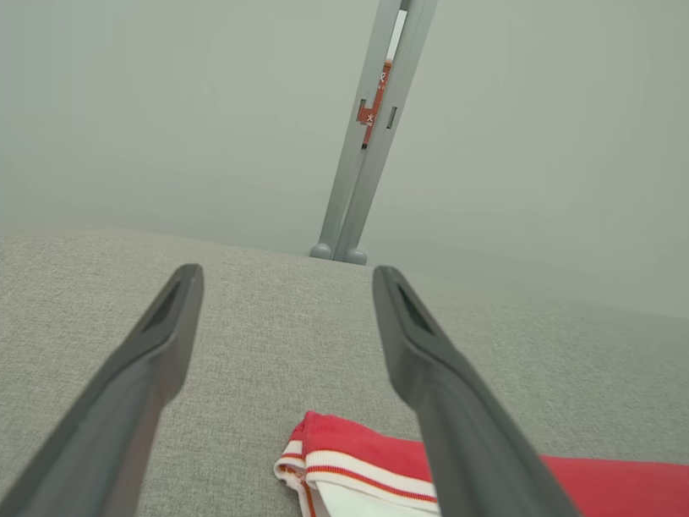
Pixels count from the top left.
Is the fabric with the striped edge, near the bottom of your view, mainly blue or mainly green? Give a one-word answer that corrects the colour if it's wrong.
Red
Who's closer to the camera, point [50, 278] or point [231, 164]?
Point [50, 278].
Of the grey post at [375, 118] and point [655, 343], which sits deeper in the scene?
The grey post at [375, 118].
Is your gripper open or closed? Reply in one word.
Open
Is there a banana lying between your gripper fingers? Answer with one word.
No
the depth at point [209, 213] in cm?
About 70.0 cm.
